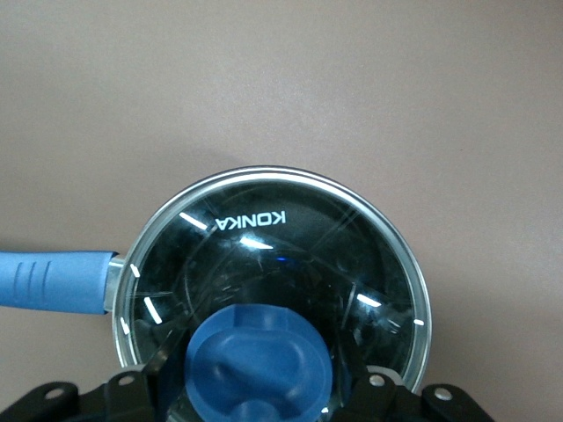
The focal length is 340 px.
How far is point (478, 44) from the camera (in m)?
0.244
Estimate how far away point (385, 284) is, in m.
0.177
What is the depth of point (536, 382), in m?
0.265
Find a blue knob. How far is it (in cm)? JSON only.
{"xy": [260, 352], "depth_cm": 13.2}
